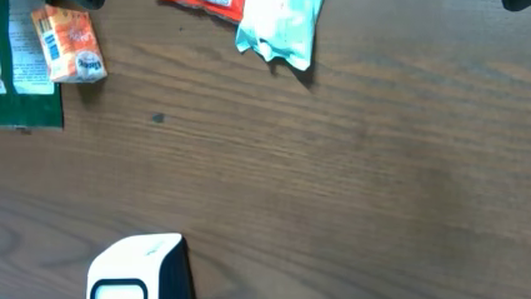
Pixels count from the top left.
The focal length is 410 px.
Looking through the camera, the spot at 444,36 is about 32 cm away.
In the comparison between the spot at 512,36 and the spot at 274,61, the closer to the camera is the spot at 512,36.
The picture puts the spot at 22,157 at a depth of 54 cm.
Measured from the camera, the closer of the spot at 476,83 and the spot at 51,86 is the spot at 476,83.
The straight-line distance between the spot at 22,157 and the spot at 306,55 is 40 cm.
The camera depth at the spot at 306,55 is 35 cm.
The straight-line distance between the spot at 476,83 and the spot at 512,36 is 4 cm.
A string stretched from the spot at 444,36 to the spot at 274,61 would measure 15 cm.
